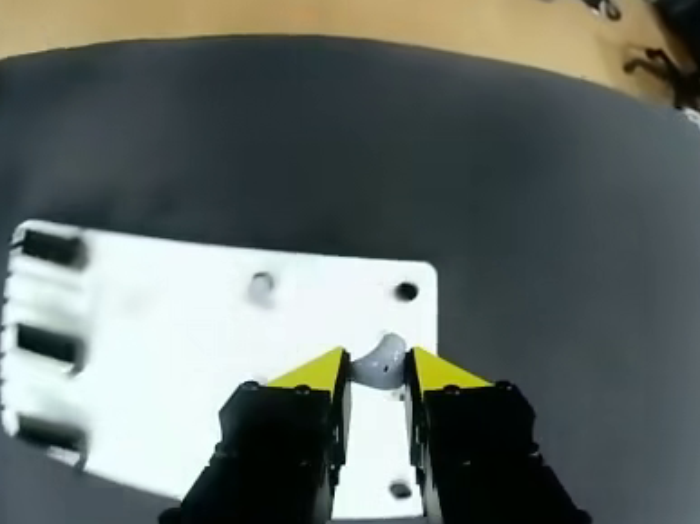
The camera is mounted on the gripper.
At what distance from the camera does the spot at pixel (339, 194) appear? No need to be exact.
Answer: 0.24 m
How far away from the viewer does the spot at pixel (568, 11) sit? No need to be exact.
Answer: 1.37 m
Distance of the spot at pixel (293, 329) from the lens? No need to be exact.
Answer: 0.21 m
